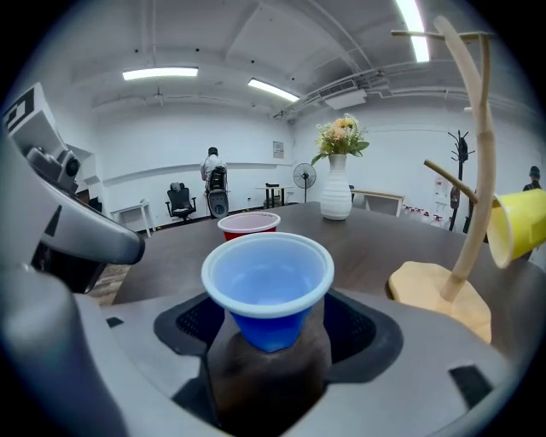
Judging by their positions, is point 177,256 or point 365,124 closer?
point 177,256

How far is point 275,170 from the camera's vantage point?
12.897 ft

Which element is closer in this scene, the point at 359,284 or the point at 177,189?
the point at 359,284

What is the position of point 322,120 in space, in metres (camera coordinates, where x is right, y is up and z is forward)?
(1.417, 2.915, 2.933)

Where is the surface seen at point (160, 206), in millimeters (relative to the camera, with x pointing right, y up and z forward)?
(-2596, 415, 2428)

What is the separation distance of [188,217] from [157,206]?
2.570 feet

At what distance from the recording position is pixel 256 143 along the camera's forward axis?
3.299 metres

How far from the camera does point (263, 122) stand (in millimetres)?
3199

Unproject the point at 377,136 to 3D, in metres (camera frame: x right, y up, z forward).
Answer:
(2.300, 1.910, 2.041)

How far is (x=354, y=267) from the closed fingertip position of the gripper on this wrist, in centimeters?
13.9

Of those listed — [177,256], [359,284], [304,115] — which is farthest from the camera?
[304,115]

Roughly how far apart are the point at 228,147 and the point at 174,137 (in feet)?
4.323

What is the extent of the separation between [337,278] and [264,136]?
415.7cm

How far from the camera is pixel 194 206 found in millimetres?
2457

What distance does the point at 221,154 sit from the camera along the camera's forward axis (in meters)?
2.882

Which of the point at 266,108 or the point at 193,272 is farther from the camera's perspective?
the point at 266,108

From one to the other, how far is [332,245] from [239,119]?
3966 mm

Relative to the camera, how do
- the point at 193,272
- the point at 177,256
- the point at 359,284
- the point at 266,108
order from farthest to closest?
the point at 266,108
the point at 177,256
the point at 193,272
the point at 359,284

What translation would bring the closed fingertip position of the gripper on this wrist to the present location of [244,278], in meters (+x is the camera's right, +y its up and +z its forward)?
(-0.014, 0.012, -0.016)

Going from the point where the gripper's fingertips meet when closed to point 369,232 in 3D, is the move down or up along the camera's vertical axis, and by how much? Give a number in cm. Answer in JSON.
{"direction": "up", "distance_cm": 3.2}

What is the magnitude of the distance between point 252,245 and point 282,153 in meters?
4.412

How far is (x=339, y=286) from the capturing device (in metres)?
0.135

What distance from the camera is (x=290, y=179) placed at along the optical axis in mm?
4329

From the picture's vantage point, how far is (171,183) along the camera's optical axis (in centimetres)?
245.7

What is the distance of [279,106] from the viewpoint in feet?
9.344

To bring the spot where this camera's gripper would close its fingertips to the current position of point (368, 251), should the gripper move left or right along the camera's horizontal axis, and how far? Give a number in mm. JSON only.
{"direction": "right", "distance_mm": 180}

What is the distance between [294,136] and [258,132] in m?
1.360
